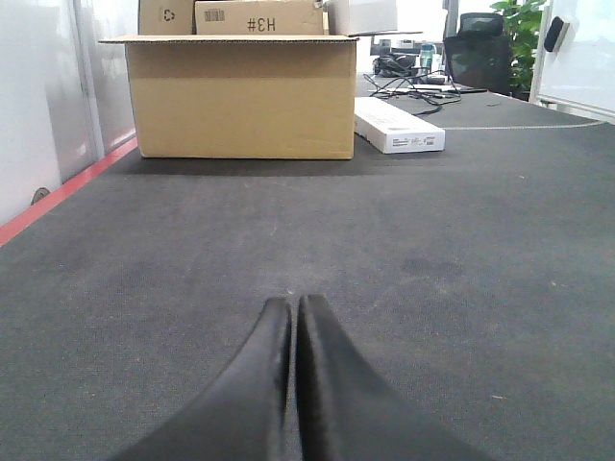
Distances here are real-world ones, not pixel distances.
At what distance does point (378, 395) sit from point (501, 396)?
1.082 feet

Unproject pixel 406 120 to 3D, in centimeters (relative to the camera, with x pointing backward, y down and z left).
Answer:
(-117.6, -22.0, -26.6)

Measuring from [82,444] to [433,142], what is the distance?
3.040ft

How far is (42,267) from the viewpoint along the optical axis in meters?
0.554

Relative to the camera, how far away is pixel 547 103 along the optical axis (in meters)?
1.755

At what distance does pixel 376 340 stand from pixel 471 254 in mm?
218

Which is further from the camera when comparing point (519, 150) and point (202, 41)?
point (519, 150)

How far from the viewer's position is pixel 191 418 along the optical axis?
68mm

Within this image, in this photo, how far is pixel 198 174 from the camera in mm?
918

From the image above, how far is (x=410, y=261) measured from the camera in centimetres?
55.9

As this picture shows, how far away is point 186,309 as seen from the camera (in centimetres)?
46.6

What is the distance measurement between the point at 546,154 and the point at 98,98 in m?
1.005

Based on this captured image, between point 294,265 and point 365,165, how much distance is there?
18.14 inches

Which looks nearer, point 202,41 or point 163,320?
point 163,320

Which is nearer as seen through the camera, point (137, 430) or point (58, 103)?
point (137, 430)

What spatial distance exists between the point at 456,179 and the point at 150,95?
0.623 m

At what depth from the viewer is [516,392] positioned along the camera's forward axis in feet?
1.175

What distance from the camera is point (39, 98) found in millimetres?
851

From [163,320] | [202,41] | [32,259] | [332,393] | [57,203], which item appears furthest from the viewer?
[202,41]

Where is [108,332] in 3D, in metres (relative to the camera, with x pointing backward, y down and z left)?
(-0.432, 0.111, 0.172)

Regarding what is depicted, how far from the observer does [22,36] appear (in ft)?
2.634

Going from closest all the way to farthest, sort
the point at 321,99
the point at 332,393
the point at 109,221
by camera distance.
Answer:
the point at 332,393 < the point at 109,221 < the point at 321,99

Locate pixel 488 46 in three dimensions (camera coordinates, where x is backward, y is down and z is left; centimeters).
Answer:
(-330.4, -112.3, -130.4)
